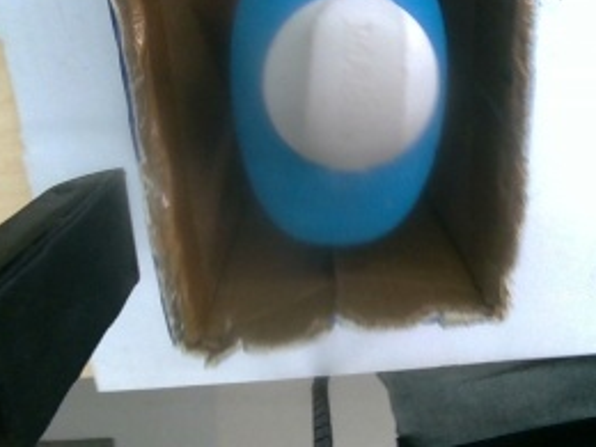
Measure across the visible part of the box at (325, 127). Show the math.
Actual span ≈ 9.7 cm
Edges: (138, 127), (526, 127)
Span in pixels = 526 − 138 = 388 px
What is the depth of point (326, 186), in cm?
12.1
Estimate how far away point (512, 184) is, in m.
0.127
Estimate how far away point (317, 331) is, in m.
0.143
